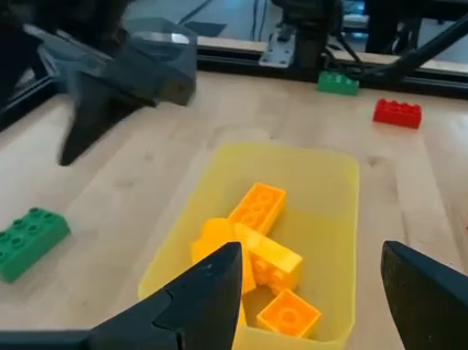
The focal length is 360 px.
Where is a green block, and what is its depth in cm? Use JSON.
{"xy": [3, 258], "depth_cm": 26.7}
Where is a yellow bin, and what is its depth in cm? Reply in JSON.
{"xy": [316, 174], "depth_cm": 32.9}
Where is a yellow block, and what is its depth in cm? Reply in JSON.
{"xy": [258, 209], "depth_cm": 32.4}
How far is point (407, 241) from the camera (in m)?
0.33
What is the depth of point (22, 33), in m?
0.25
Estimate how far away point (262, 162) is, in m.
0.33
